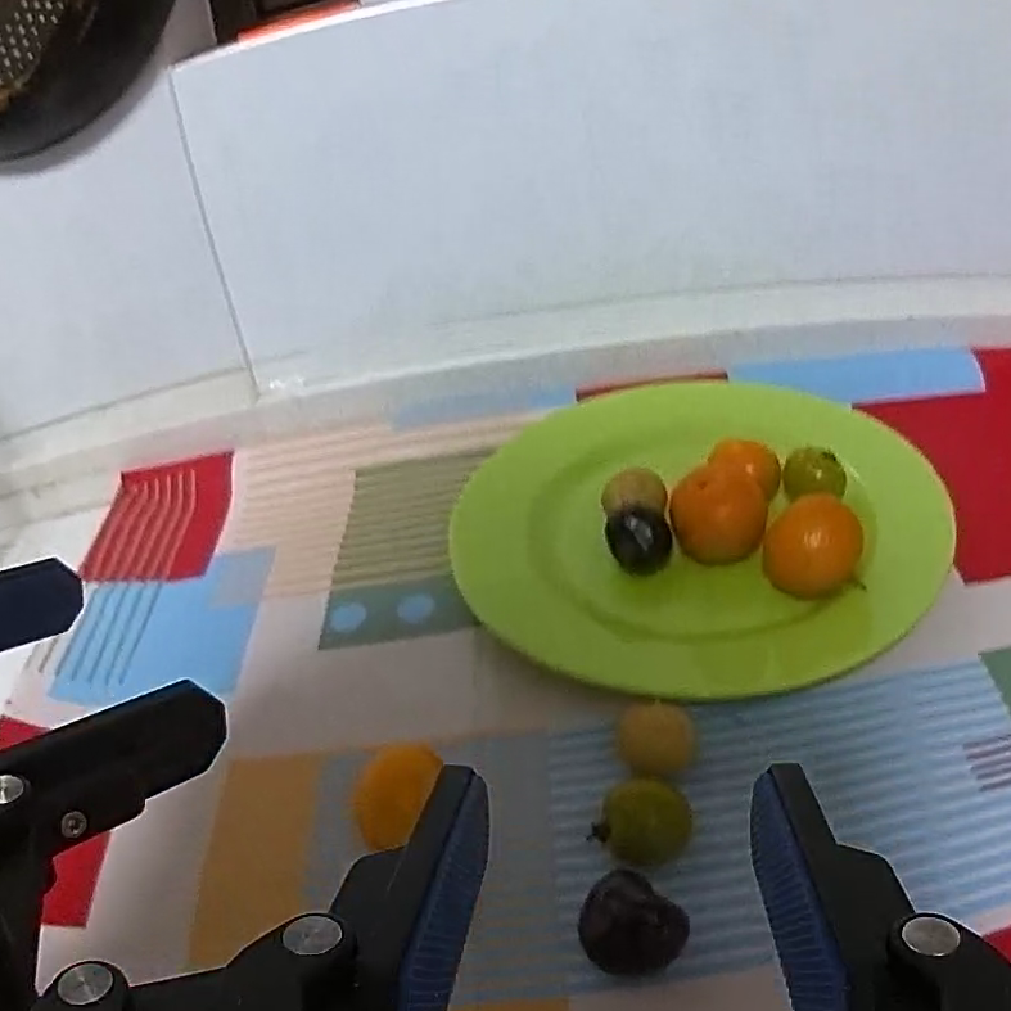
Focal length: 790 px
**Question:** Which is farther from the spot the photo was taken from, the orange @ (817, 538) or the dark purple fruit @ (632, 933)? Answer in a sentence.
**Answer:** Between the orange @ (817, 538) and the dark purple fruit @ (632, 933), the one lying at greater depth is the orange.

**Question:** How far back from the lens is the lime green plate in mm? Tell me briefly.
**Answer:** The lime green plate sits 304 millimeters from the camera.

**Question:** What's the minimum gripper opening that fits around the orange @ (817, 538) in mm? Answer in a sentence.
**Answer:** To fit around the orange @ (817, 538), the fingers should spread 39 millimeters.

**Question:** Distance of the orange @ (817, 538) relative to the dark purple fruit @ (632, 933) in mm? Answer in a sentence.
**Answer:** The orange @ (817, 538) lies at a distance from the dark purple fruit @ (632, 933) of about 161 millimeters.

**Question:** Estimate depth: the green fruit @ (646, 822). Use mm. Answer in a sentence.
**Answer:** Measured from the camera, the green fruit @ (646, 822) is 224 millimeters away.

